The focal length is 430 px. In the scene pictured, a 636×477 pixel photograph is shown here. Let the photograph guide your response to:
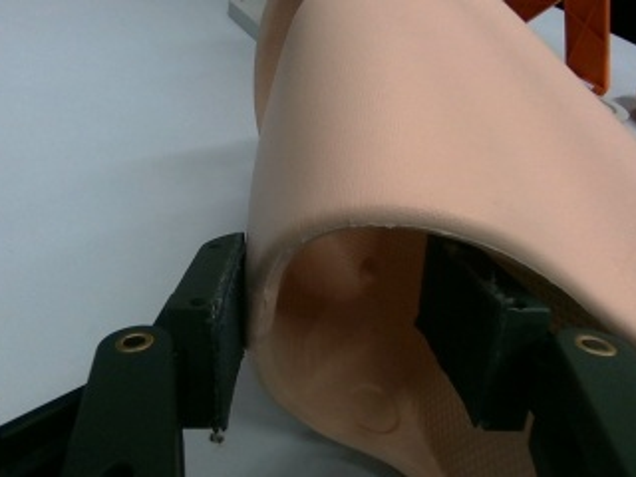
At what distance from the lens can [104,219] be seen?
17.5 cm

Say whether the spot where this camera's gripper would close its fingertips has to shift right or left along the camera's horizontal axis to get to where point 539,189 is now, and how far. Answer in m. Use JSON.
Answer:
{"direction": "right", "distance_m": 0.037}

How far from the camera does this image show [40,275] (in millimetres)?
151

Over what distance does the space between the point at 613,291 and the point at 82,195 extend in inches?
7.40

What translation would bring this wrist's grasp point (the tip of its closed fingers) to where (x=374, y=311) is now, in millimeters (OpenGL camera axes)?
(14, -15, -24)

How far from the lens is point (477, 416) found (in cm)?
7.5

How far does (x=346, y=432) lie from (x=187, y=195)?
132 millimetres

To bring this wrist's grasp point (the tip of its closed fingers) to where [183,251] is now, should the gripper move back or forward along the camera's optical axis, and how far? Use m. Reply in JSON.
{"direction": "forward", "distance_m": 0.059}

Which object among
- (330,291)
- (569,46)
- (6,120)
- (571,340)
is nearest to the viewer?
(571,340)

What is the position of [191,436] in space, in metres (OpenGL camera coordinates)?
(-0.037, -0.059, -0.126)

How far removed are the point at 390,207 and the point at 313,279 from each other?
0.213 ft

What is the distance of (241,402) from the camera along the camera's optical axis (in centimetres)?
13.6

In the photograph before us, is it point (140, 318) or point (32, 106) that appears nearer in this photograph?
point (140, 318)

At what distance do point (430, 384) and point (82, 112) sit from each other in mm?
217

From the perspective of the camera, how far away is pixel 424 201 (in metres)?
0.075

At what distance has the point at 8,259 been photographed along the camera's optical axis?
6.00 inches

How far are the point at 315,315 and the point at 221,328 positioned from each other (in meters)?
0.061

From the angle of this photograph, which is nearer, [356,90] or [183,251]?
[356,90]

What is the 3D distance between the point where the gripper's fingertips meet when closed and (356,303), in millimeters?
30

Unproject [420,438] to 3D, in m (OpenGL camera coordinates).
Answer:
(0.026, -0.051, -0.112)

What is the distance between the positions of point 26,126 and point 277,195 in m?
0.188

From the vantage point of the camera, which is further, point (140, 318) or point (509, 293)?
point (140, 318)

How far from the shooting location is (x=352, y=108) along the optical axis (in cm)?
8.8

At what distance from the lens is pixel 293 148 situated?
0.297ft

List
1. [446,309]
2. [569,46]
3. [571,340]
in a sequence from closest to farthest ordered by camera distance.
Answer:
[571,340], [446,309], [569,46]

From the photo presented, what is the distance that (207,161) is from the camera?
0.710 ft

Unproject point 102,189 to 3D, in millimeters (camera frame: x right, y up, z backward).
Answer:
(-96, 22, -187)
